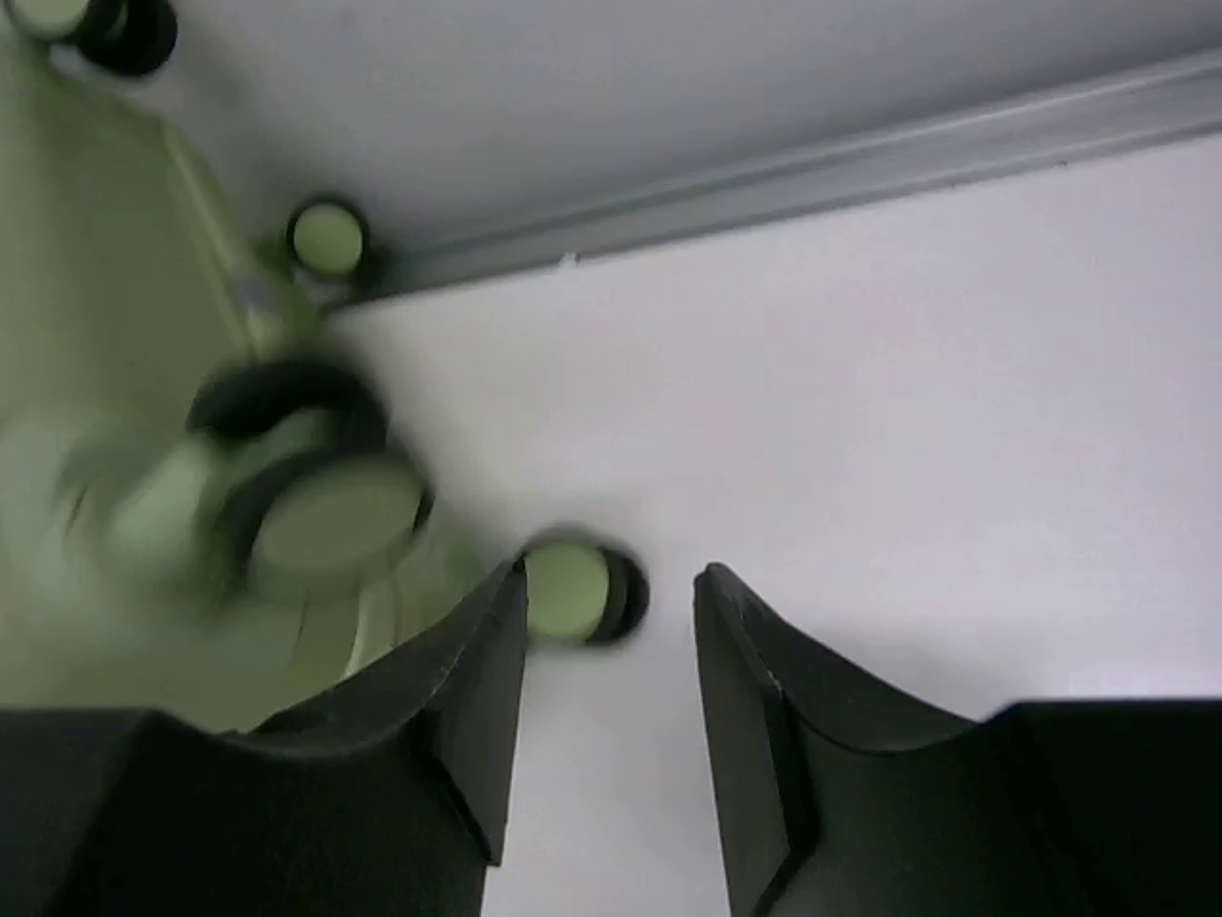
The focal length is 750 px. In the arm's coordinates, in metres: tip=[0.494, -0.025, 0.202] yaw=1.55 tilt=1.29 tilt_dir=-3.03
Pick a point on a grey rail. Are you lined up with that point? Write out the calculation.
Grey rail: pixel (860, 163)
Going straight down, the gripper lands at: (811, 687)
Gap right in the image ≈ 0.056 m
Gap up in the image ≈ 0.271 m
Image right, in the arm's axes = (cos(yaw), sin(yaw)) = (cos(1.55), sin(1.55)) = (0.021, 1.000)
Image up, in the arm's axes = (-sin(yaw), cos(yaw)) = (-1.000, 0.021)
Move = gap right * image right + gap up * image up = 0.056 * (0.021, 1.000) + 0.271 * (-1.000, 0.021) = (-0.270, 0.062) m
Goal = tip + move = (0.494, -0.025) + (-0.270, 0.062) = (0.224, 0.037) m
Length of the move = sqrt((-0.270)^2 + 0.062^2) = 0.277 m
Lined up (within 0.02 m)? 0.277 >= 0.02, so no
